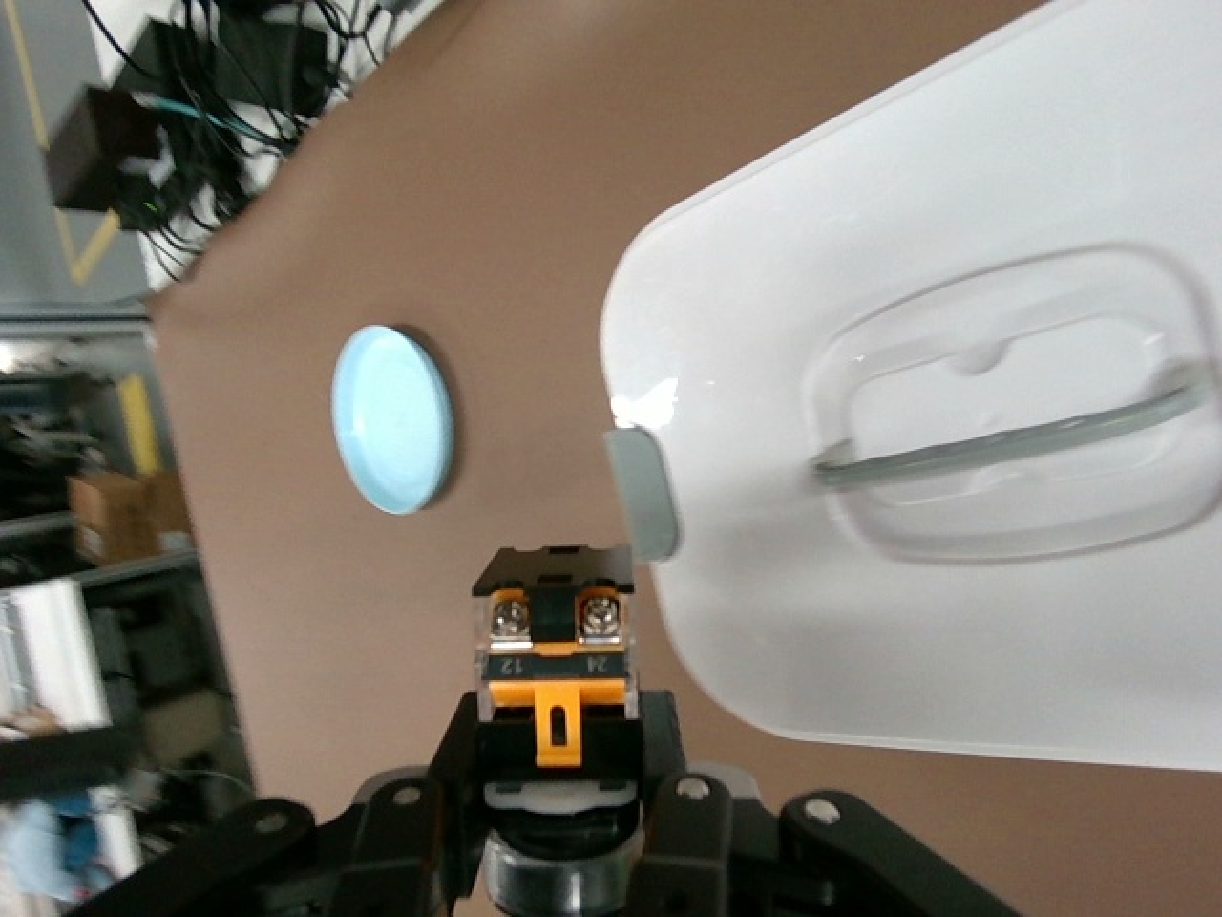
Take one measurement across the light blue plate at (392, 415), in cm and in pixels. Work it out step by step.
True size ≈ 18.0 cm
Edges: (393, 329), (393, 512)
Apparent size = 512 − 329 = 183 px
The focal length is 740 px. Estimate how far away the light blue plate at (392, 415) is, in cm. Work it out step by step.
Depth = focal length × true size / apparent size = 740 × 18.0 / 183 = 72.8 cm
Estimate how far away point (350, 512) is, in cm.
82.2
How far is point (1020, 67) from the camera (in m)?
0.22
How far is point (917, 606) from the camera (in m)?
0.27
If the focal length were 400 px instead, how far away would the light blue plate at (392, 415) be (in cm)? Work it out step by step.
Depth = focal length × true size / apparent size = 400 × 18.0 / 183 = 39.3 cm
